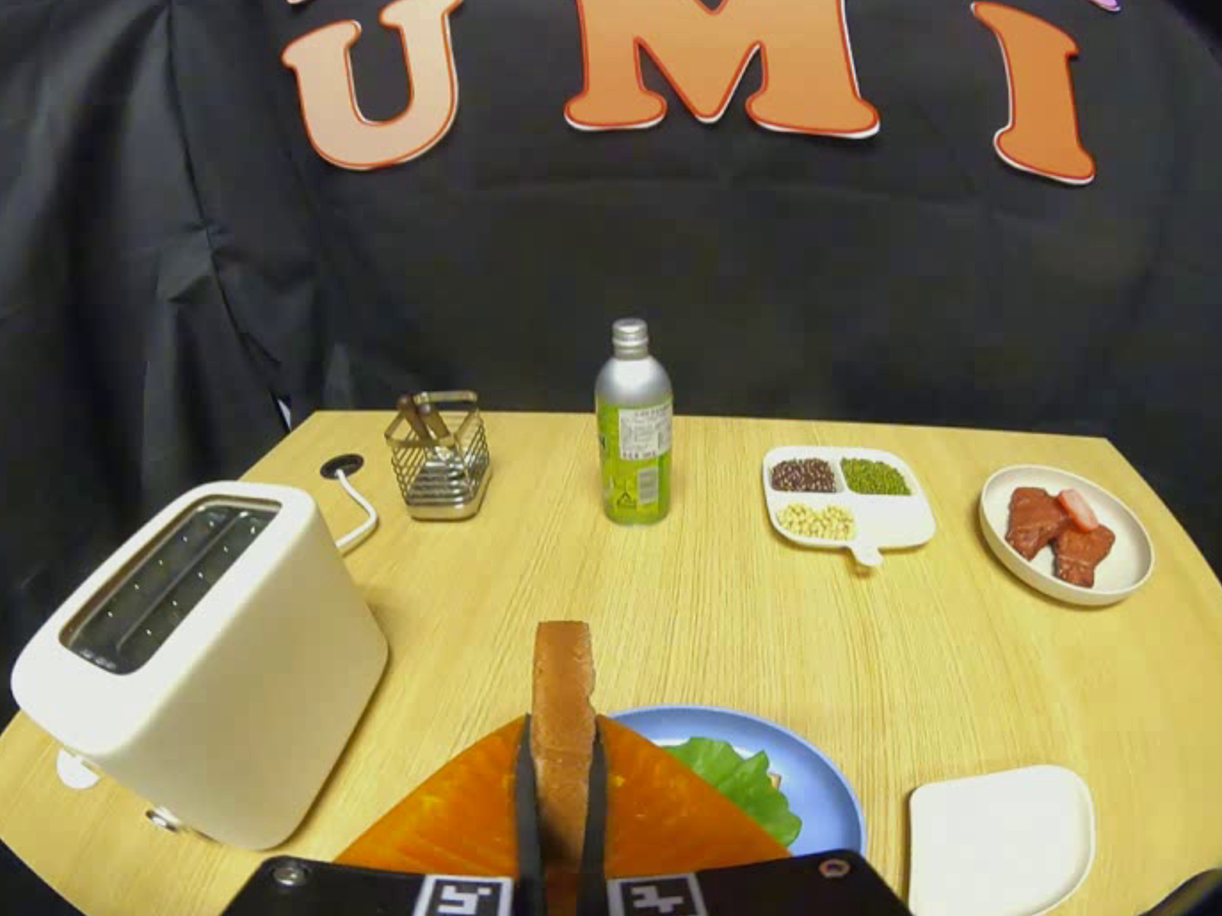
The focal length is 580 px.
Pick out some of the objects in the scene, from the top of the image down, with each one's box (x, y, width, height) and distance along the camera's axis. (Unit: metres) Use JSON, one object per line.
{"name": "green silver bottle", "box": [594, 318, 78, 207], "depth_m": 0.457}
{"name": "metal wire basket", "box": [384, 391, 107, 128], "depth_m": 0.505}
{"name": "white divided plate", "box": [761, 446, 175, 121], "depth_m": 0.477}
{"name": "white toaster", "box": [12, 482, 376, 368], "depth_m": 0.224}
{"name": "red meat piece", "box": [1005, 487, 64, 71], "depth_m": 0.427}
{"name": "green lettuce leaf", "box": [669, 736, 133, 111], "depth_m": 0.273}

